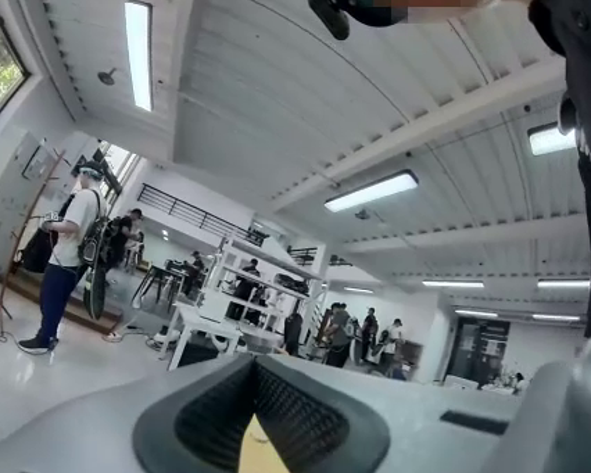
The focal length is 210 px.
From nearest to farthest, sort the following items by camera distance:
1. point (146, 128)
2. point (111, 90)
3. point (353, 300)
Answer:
point (111, 90)
point (146, 128)
point (353, 300)

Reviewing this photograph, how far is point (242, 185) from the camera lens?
3678mm

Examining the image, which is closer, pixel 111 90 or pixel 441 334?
pixel 111 90

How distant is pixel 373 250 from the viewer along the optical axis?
4.203m

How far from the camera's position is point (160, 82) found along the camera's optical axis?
1734 mm

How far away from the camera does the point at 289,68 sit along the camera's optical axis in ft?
5.067

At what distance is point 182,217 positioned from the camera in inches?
195.90

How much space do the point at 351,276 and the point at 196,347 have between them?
4.329 m

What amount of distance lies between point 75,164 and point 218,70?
3.493 m

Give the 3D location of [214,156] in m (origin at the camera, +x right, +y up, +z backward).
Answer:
(-1.215, 1.276, -2.986)

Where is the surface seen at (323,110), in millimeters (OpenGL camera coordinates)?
(304, 1207, -1892)

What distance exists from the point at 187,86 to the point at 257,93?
2.604ft

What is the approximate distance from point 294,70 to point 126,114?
260.8 centimetres

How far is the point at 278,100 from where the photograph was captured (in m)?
1.888

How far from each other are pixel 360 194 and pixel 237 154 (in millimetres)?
1764

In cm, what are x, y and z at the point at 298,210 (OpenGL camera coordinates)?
(7.1, 50.4, -400.9)

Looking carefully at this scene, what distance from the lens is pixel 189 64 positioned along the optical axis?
1509mm

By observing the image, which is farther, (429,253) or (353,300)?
(353,300)

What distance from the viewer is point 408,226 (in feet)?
11.038

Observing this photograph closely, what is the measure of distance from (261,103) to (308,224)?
8.844 ft

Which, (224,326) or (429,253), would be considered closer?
(224,326)

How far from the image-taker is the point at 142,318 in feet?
8.582

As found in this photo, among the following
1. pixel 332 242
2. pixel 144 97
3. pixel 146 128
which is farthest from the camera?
pixel 332 242
